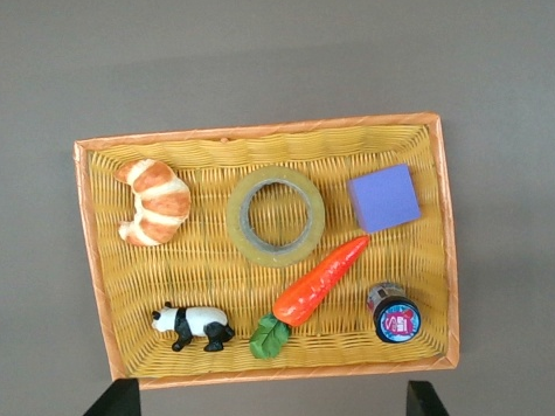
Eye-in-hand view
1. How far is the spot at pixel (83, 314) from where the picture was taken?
22.6 in.
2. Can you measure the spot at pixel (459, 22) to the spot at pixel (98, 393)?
25.1 in.
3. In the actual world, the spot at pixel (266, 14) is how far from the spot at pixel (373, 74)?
5.6 in.
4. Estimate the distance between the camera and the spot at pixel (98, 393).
22.8 in.
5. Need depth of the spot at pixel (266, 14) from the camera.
21.4 in.
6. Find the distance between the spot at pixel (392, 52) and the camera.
21.2 in.
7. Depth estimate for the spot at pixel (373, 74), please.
21.3 in.
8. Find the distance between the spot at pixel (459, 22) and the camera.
20.9 in.
